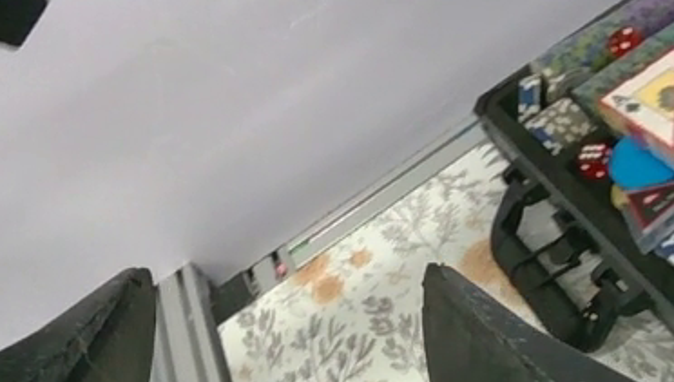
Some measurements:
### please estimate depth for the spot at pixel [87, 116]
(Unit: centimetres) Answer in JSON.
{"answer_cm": 67.9}

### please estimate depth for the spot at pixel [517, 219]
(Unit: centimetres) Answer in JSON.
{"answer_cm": 57.0}

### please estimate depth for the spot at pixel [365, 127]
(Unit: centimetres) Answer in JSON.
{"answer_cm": 77.2}

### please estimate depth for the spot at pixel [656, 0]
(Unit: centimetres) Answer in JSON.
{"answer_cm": 59.1}

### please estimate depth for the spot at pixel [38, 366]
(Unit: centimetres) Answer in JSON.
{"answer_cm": 9.3}

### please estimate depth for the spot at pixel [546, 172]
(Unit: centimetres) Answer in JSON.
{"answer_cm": 54.8}

